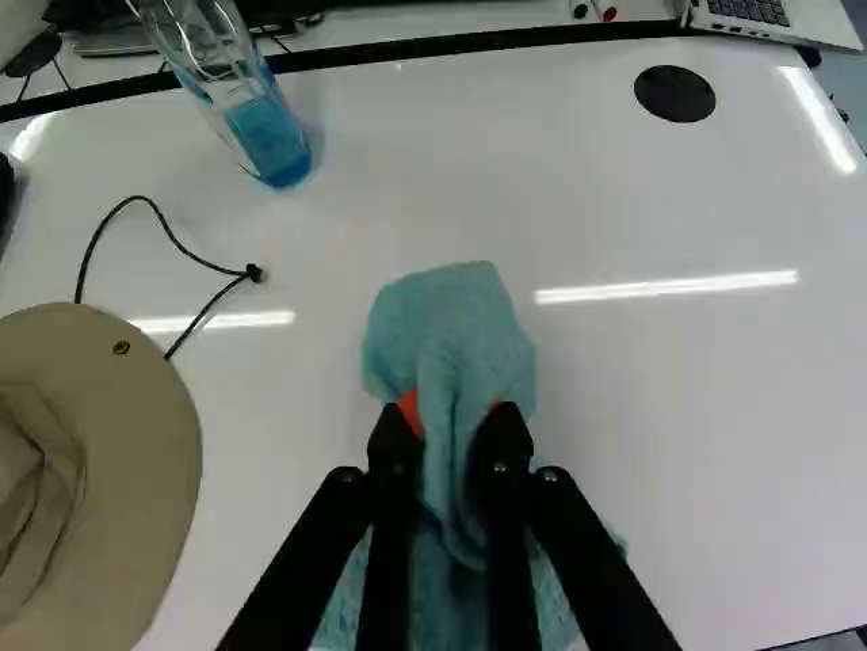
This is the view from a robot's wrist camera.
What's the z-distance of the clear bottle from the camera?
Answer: roughly 22.1 cm
